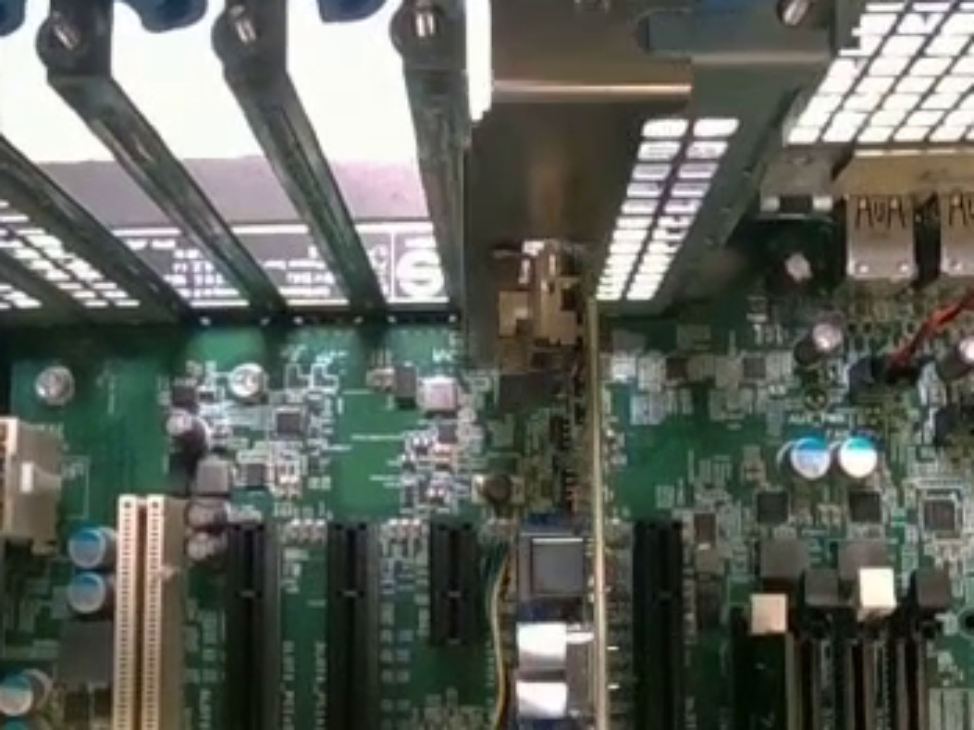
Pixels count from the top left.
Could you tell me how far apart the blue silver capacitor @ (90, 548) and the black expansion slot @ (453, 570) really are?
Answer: 2.9 inches
